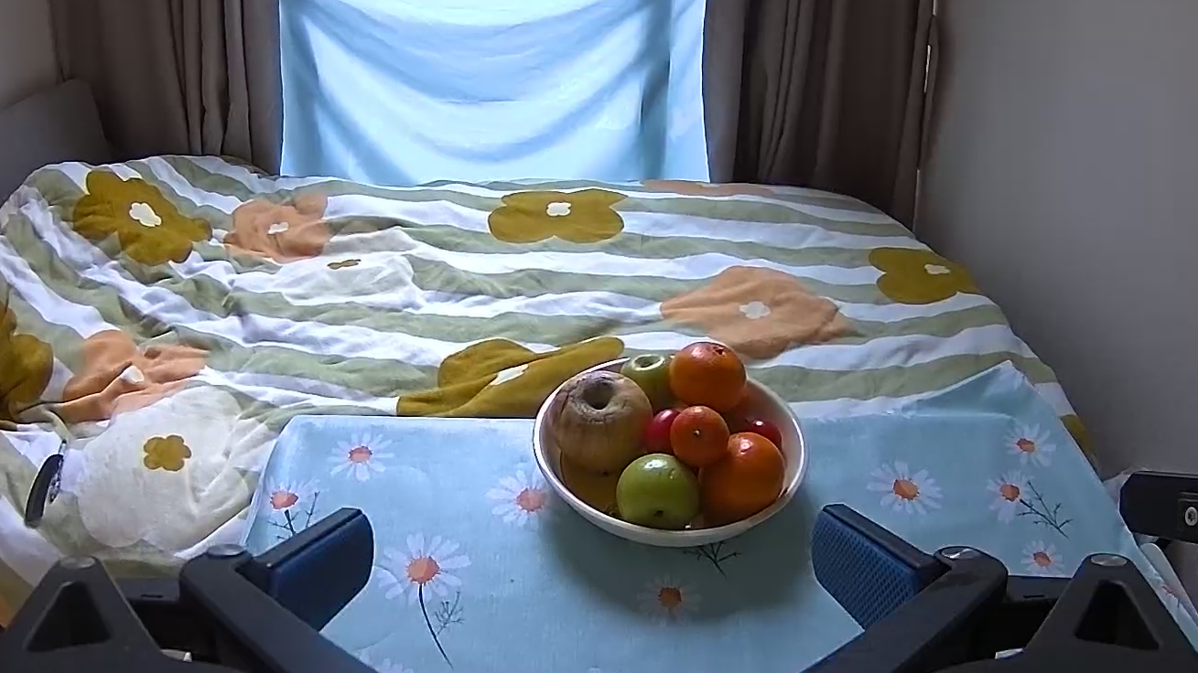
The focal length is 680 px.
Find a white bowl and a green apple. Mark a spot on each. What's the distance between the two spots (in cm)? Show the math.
White bowl: at (762, 403), depth ≈ 53.5 cm
Green apple: at (655, 486), depth ≈ 42.8 cm
Offset in the image plane ≈ 10.6 cm
Depth offset = 53.5 − 42.8 = 10.7 cm
Distance = √(offset in the image plane² + depth offset²) = √(10.6² + 10.7²) = 15.1 cm
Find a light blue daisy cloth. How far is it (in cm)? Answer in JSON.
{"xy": [492, 593], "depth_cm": 41.5}
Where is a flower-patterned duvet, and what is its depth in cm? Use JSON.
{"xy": [152, 316], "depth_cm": 100.9}
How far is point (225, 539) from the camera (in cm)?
67.3
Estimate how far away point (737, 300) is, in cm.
108.3
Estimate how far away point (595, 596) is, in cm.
41.4
